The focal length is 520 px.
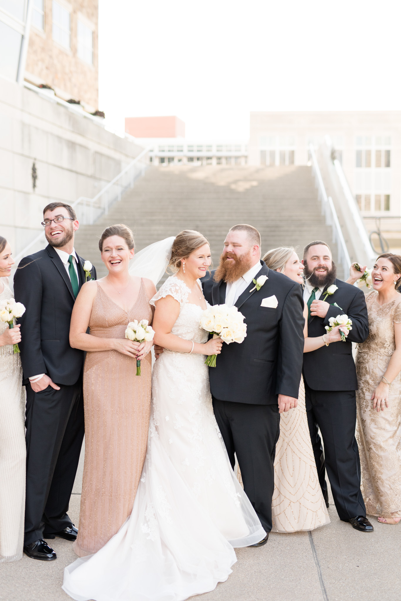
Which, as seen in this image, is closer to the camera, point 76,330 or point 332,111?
point 76,330

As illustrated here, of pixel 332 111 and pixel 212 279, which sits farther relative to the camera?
pixel 332 111

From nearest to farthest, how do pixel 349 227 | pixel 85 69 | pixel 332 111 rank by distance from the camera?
1. pixel 349 227
2. pixel 85 69
3. pixel 332 111

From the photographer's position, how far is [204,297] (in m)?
4.24

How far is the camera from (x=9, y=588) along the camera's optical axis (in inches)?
127

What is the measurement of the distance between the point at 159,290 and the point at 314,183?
17913mm

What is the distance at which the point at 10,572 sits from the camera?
3.44m

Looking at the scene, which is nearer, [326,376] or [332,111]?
[326,376]

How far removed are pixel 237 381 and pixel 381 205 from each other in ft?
160

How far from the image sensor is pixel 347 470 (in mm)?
4277

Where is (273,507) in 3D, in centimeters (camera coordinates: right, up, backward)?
(57, -162, -410)

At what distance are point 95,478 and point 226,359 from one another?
126 cm

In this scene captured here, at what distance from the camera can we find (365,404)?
4.46 m

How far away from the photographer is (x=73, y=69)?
81.3 ft

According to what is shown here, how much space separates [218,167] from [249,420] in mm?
19725

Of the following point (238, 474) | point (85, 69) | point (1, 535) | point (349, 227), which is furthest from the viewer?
point (85, 69)

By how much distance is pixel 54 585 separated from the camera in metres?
3.27

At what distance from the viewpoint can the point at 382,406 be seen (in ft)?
14.2

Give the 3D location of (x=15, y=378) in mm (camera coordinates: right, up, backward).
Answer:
(-1325, -563, -3756)

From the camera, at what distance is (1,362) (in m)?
3.67

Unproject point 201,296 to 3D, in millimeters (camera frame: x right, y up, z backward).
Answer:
(7, 29, -4090)

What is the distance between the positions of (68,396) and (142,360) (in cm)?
63

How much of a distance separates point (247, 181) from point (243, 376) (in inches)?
696
